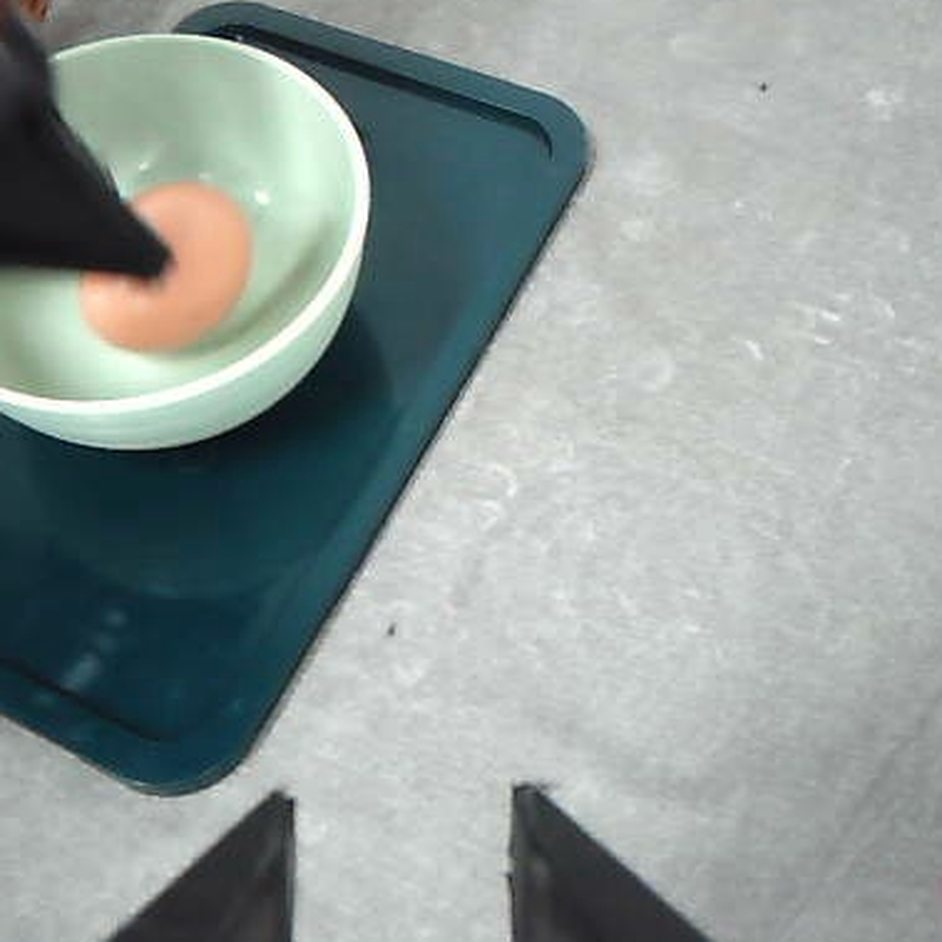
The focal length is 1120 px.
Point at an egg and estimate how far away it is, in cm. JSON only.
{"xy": [165, 311], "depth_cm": 32.7}
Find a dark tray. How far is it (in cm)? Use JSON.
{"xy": [132, 602], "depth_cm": 32.2}
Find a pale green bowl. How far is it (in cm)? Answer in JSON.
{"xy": [170, 105], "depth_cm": 34.2}
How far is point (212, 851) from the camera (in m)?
0.11
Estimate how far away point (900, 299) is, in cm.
35.5
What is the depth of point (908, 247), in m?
0.36
